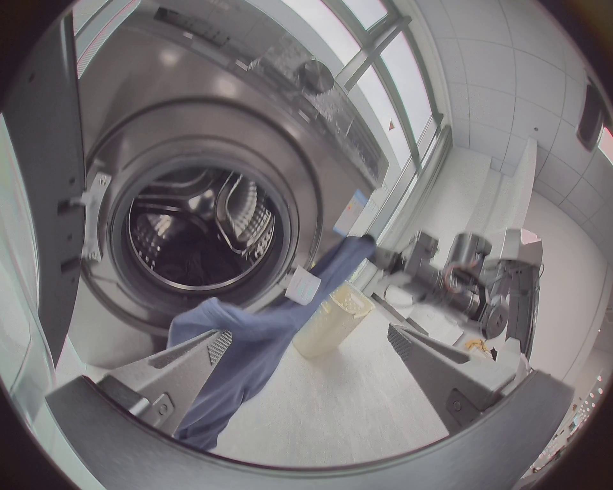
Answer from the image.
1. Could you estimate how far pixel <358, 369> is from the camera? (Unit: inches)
31.7 in.
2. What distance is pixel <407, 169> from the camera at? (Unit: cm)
180.4 cm.
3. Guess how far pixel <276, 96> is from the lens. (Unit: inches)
7.0 in.
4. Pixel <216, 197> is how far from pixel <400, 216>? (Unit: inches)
84.5 in.
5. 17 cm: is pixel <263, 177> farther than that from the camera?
Yes.
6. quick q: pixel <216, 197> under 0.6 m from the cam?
Yes.
